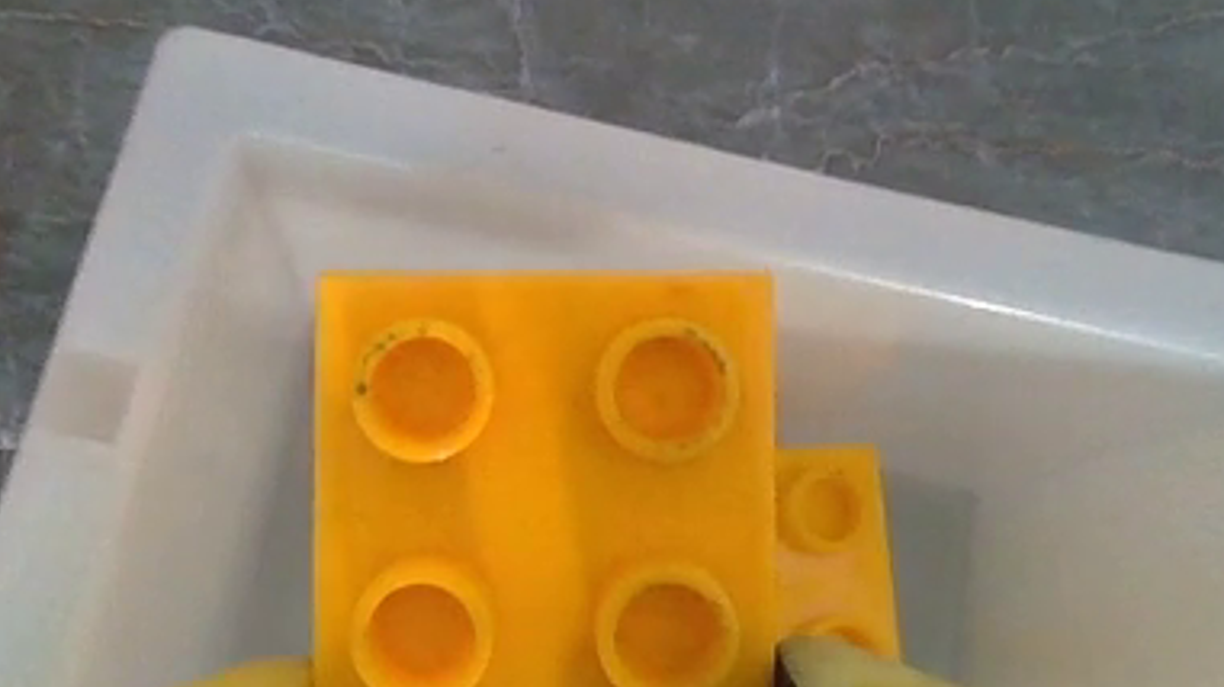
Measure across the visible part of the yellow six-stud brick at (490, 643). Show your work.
Actual span ≈ 3.0 cm
Endpoints: (316, 643), (775, 643)
Apparent span = 775 - 316 = 459 px
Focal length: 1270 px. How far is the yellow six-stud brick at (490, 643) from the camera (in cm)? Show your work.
Distance = focal length · actual span / apparent span = 1270 · 3.0 / 459 = 8.3 cm
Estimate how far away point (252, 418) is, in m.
0.124
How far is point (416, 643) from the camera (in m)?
0.083
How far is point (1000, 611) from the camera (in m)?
0.172
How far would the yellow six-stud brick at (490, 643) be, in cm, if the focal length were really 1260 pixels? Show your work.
Distance = focal length · actual span / apparent span = 1260 · 3.0 / 459 = 8.2 cm
